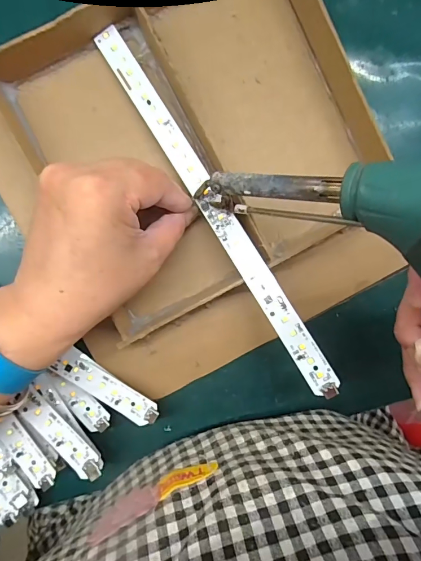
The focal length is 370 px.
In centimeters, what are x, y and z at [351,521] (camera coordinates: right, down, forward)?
(6.2, 10.6, 16.5)

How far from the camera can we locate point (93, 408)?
272 millimetres

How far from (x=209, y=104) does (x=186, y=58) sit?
3.7cm

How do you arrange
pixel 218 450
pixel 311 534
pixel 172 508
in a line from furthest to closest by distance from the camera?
pixel 218 450 > pixel 172 508 > pixel 311 534

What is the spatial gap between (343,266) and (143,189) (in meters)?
0.169

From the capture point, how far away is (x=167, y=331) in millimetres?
283

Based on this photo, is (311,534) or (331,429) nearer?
(311,534)

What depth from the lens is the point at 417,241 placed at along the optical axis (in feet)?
0.504

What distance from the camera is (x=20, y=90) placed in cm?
26.7

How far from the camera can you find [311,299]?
0.291 m

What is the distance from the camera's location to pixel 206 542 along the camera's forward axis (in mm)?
165

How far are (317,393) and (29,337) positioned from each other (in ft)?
0.555

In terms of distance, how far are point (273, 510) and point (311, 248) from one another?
179 millimetres

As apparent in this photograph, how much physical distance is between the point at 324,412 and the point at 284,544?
11.2 cm

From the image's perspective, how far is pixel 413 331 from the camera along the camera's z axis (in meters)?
0.204

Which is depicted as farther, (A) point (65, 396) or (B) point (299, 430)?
(A) point (65, 396)

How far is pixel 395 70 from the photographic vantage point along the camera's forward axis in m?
0.286

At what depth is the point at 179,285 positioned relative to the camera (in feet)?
0.932

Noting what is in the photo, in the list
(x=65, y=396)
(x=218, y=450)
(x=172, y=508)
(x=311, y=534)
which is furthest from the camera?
(x=65, y=396)

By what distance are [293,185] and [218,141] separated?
106mm

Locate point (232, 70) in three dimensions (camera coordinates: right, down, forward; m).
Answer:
(0.016, -0.157, 0.280)

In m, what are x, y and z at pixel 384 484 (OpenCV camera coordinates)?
(0.085, 0.099, 0.182)
